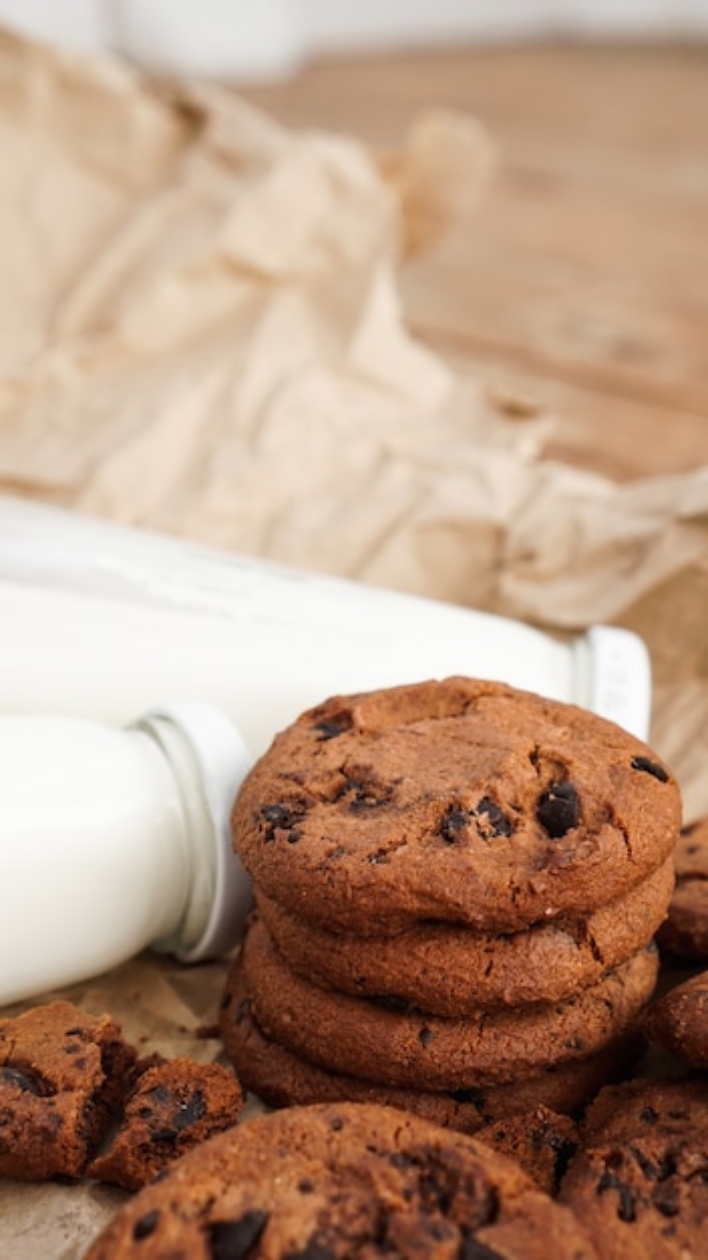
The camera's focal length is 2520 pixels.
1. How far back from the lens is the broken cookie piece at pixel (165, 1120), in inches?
approx. 15.0 inches
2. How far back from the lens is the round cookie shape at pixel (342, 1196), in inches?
approx. 13.3 inches
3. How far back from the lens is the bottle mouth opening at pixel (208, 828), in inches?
approx. 16.6 inches
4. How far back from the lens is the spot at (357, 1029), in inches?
approx. 15.0 inches
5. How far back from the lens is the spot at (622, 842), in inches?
approx. 14.8 inches
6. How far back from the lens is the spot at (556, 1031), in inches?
approx. 15.0 inches
